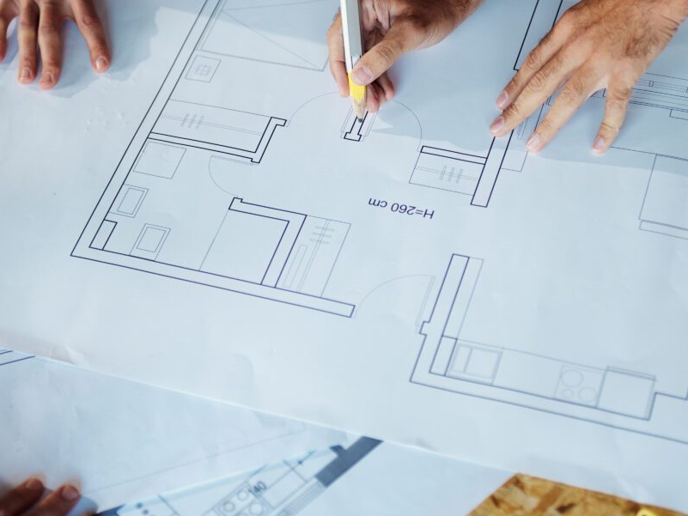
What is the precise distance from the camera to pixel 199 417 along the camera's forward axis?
3.24ft

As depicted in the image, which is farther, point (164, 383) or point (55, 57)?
point (55, 57)

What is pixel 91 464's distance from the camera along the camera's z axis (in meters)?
0.97

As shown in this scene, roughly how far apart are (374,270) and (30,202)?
372mm

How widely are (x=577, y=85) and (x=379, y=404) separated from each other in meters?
0.38

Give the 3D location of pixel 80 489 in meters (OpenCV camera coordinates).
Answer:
(-0.23, 0.20, 0.96)

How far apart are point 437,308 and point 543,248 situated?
12 centimetres

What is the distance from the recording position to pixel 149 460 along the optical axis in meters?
0.97

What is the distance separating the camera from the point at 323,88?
1.17 m

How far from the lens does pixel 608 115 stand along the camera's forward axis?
42.9 inches

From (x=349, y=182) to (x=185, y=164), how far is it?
18 cm

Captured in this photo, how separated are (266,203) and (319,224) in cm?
6

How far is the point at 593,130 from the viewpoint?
3.67ft

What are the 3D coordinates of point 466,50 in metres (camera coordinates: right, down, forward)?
(0.13, -0.23, 1.19)

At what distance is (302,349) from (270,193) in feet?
0.59

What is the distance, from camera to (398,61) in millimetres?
1186

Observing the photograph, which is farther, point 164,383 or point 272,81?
point 272,81

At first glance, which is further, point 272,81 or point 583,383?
point 272,81

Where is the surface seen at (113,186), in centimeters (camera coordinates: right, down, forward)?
(-24, -7, 112)

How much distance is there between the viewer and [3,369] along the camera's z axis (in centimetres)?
103

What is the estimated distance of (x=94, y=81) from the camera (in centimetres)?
121
